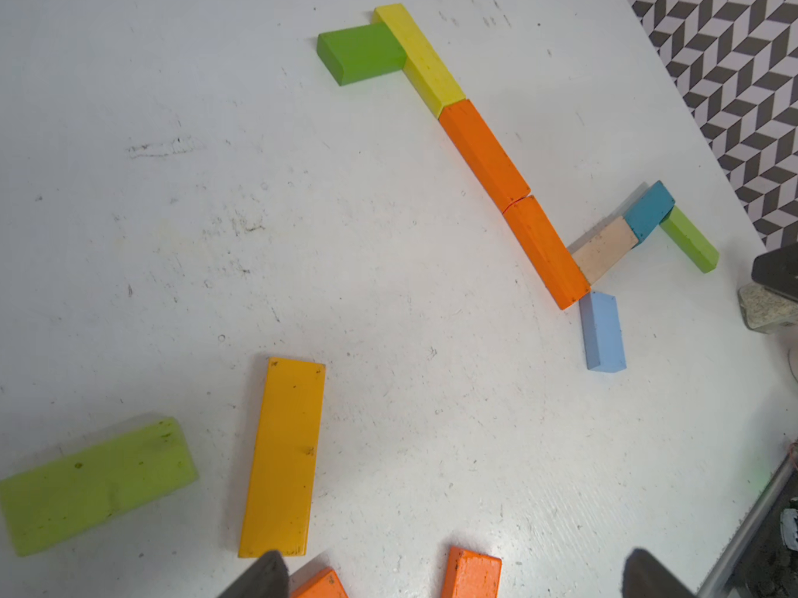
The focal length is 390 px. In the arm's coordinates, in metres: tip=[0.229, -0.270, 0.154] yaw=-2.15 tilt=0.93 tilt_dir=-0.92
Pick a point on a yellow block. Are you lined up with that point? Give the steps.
Yellow block: pixel (278, 505)
Going straight down, the gripper lands at: (330, 529)
Error right in the picture: about -0.029 m
Error up in the picture: about 0.011 m
Picture right, in the arm's axes = (cos(yaw), sin(yaw)) = (cos(-2.15), sin(-2.15)) = (-0.547, -0.837)
Picture up, in the arm's axes = (-sin(yaw), cos(yaw)) = (0.837, -0.547)
Move = error right * picture right + error up * picture up = -0.029 * (-0.547, -0.837) + 0.011 * (0.837, -0.547) = (0.025, 0.018) m
Goal = tip + move = (0.229, -0.270) + (0.025, 0.018) = (0.254, -0.252) m
Distance to move = sqrt(0.025^2 + 0.018^2) = 0.031 m
Lined up (within 0.02 m)? 0.031 >= 0.02, so no
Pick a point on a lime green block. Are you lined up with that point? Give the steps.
Lime green block: pixel (55, 500)
Going straight down, the gripper lands at: (330, 529)
Error right in the picture: about -0.114 m
Error up in the picture: about 0.013 m
Picture right, in the arm's axes = (cos(yaw), sin(yaw)) = (cos(-2.15), sin(-2.15)) = (-0.547, -0.837)
Picture up, in the arm's axes = (-sin(yaw), cos(yaw)) = (0.837, -0.547)
Move = error right * picture right + error up * picture up = -0.114 * (-0.547, -0.837) + 0.013 * (0.837, -0.547) = (0.073, 0.088) m
Goal = tip + move = (0.229, -0.270) + (0.073, 0.088) = (0.302, -0.182) m
Distance to move = sqrt(0.073^2 + 0.088^2) = 0.114 m
Lined up (within 0.02 m)? 0.114 >= 0.02, so no
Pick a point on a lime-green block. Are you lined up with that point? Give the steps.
Lime-green block: pixel (360, 52)
Going straight down, the gripper lands at: (330, 529)
Error right in the picture: about -0.014 m (as if seen from straight overhead; perspective puts the point's pixel right of the landing spot)
Error up in the picture: about 0.303 m
Picture right, in the arm's axes = (cos(yaw), sin(yaw)) = (cos(-2.15), sin(-2.15)) = (-0.547, -0.837)
Picture up, in the arm's axes = (-sin(yaw), cos(yaw)) = (0.837, -0.547)
Move = error right * picture right + error up * picture up = -0.014 * (-0.547, -0.837) + 0.303 * (0.837, -0.547) = (0.261, -0.154) m
Goal = tip + move = (0.229, -0.270) + (0.261, -0.154) = (0.490, -0.424) m
Distance to move = sqrt(0.261^2 + (-0.154)^2) = 0.303 m
Lined up (within 0.02 m)? 0.303 >= 0.02, so no
